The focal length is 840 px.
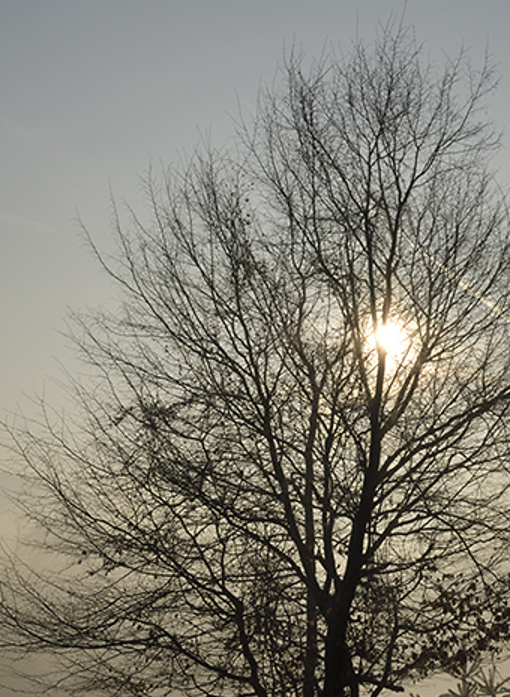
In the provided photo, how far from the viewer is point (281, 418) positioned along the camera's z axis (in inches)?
343

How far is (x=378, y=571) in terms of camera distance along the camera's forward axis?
8.06 metres

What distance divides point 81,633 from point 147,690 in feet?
3.07

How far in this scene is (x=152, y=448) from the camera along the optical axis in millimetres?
8189

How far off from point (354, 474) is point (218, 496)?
1.50 metres

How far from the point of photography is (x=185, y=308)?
8961 mm

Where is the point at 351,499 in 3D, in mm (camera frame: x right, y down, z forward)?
(980, 1541, 8400)

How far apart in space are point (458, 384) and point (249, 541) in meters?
2.66

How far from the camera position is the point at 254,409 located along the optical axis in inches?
340

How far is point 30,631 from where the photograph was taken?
26.2 ft

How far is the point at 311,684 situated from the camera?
8.33 meters

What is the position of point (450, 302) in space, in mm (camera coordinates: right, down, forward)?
(2092, -483, 8972)

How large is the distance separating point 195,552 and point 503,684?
11435 mm

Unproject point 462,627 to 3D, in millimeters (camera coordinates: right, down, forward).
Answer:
(2059, 2770, 8125)

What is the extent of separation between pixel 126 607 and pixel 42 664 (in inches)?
90.2

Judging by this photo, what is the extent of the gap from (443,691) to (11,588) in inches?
577

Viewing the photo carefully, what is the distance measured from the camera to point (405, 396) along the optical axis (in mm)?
8647

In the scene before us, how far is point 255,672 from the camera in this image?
820cm
